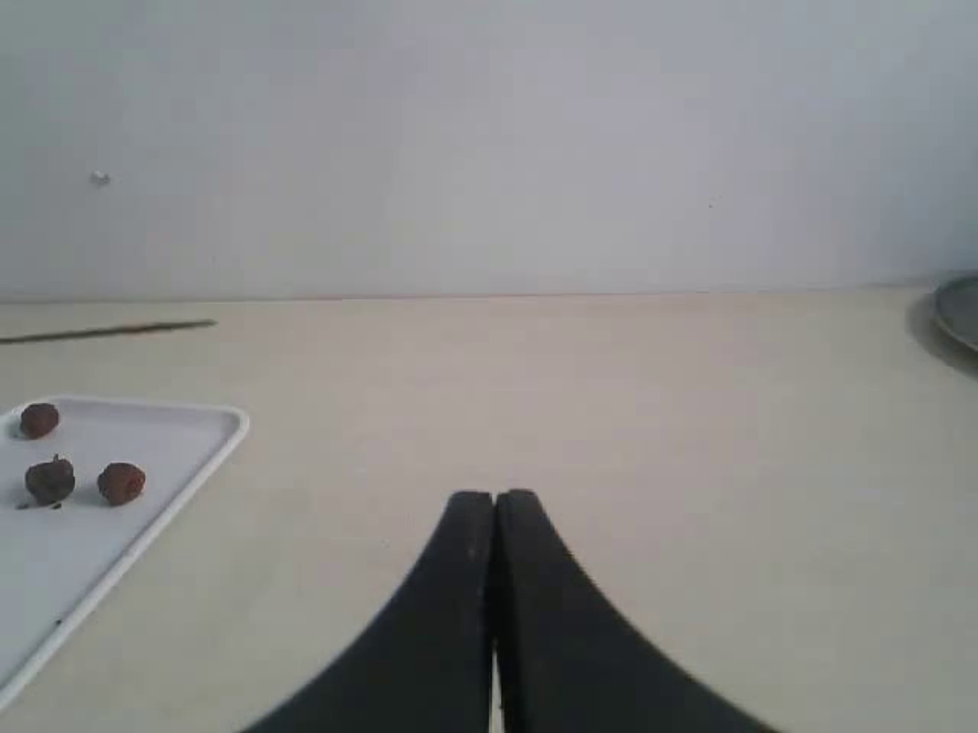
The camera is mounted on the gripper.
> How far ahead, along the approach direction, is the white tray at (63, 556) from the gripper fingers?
25 centimetres
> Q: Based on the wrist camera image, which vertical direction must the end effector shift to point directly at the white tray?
down
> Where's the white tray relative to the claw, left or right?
left
